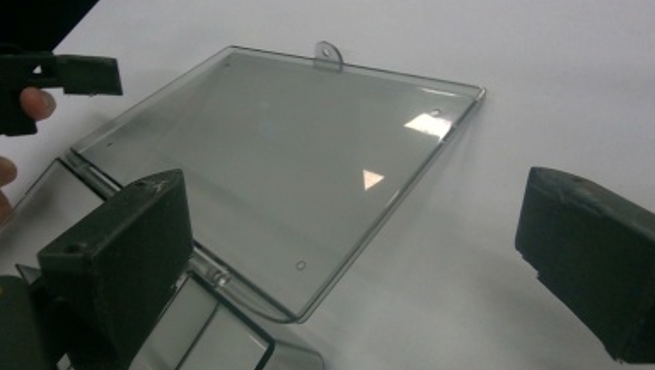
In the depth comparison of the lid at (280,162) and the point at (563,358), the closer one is the point at (563,358).
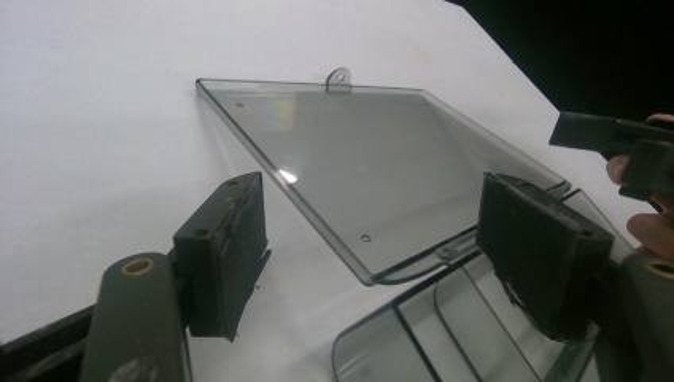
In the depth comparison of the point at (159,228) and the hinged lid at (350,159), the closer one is the point at (159,228).
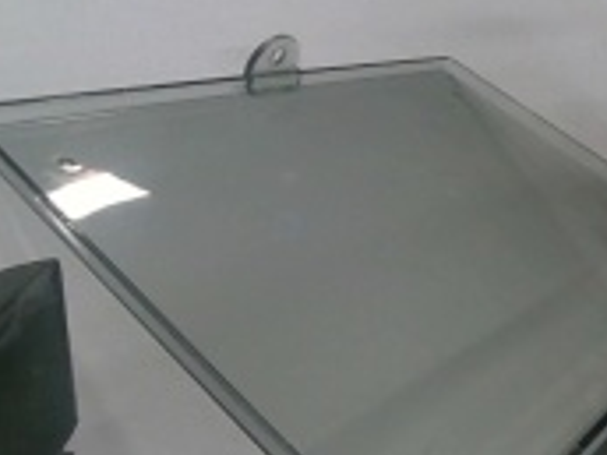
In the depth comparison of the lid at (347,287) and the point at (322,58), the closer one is the lid at (347,287).
